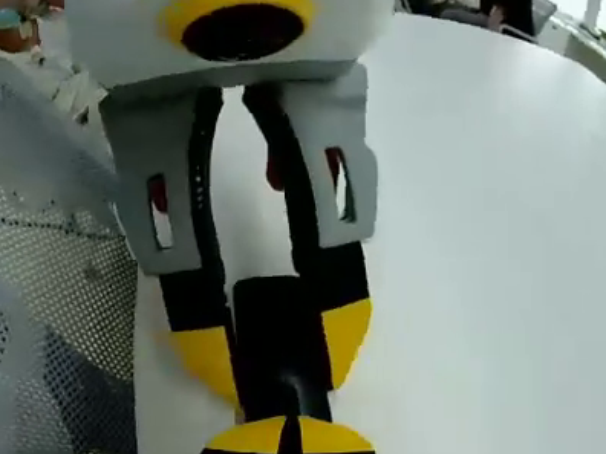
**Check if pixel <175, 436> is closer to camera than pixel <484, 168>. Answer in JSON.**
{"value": true}

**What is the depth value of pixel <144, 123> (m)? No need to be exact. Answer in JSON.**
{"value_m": 0.09}

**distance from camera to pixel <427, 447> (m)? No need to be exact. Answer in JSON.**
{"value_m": 0.12}

